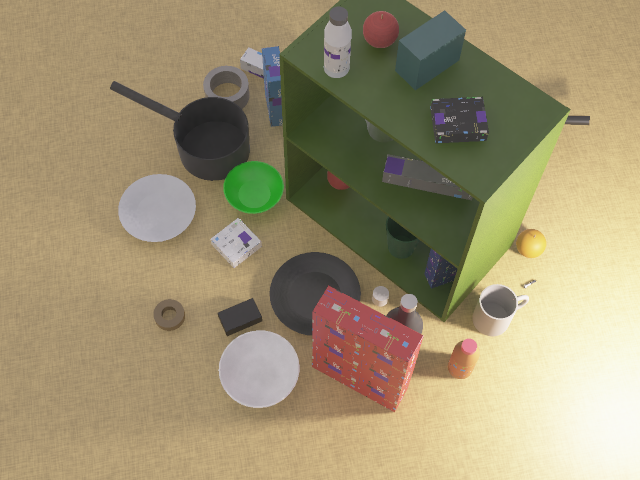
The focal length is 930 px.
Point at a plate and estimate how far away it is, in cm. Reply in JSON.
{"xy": [156, 208], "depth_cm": 211.7}
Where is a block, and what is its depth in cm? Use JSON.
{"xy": [240, 317], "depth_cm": 197.3}
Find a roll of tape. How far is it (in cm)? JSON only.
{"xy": [175, 320], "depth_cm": 197.9}
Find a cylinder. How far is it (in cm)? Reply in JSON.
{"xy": [380, 296], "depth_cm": 199.5}
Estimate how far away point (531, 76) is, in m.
2.297
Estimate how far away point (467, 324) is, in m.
2.002
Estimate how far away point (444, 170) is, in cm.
155.8
